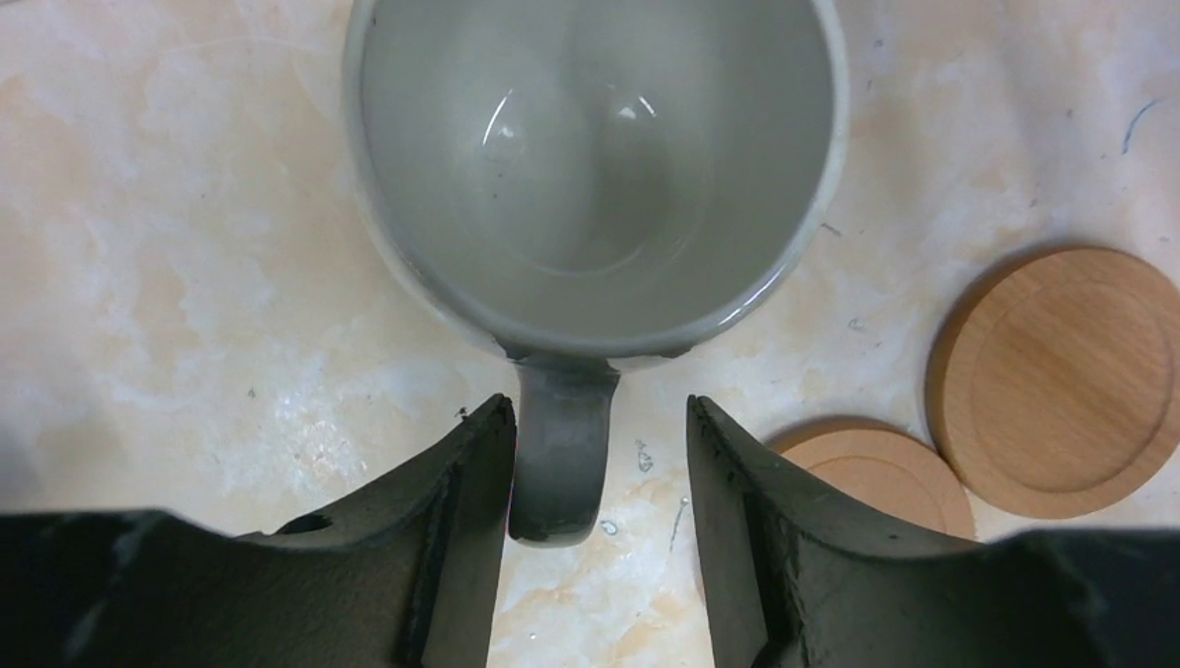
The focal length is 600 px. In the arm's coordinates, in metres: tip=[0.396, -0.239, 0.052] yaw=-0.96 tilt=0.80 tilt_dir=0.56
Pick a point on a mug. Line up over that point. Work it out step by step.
Mug: at (596, 139)
Where the gripper would land: (599, 412)
Error right in the picture ~ 0.000 m
Error up in the picture ~ 0.071 m
Picture right, in the arm's axes = (cos(yaw), sin(yaw)) = (cos(-0.96), sin(-0.96)) = (0.574, -0.819)
Picture up, in the arm's axes = (-sin(yaw), cos(yaw)) = (0.819, 0.574)
Move = error right * picture right + error up * picture up = 0.000 * (0.574, -0.819) + 0.071 * (0.819, 0.574) = (0.058, 0.041) m
Target = tip + move = (0.396, -0.239) + (0.058, 0.041) = (0.454, -0.198) m
Length of the move = sqrt(0.058**2 + 0.041**2) = 0.071 m
Already lined up (within 0.02 m)? 0.071 >= 0.02, so no
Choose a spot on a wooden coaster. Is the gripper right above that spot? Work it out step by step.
Wooden coaster: at (857, 455)
Where the gripper would land: (599, 412)
Error right in the picture ~ 0.082 m
Error up in the picture ~ -0.022 m
Picture right, in the arm's axes = (cos(yaw), sin(yaw)) = (cos(-0.96), sin(-0.96)) = (0.574, -0.819)
Picture up, in the arm's axes = (-sin(yaw), cos(yaw)) = (0.819, 0.574)
Move = error right * picture right + error up * picture up = 0.082 * (0.574, -0.819) + (-0.022) * (0.819, 0.574) = (0.029, -0.080) m
Target = tip + move = (0.396, -0.239) + (0.029, -0.080) = (0.425, -0.319) m
Length of the move = sqrt(0.029**2 + (-0.080)**2) = 0.085 m
Lined up (within 0.02 m)? 0.085 >= 0.02, so no
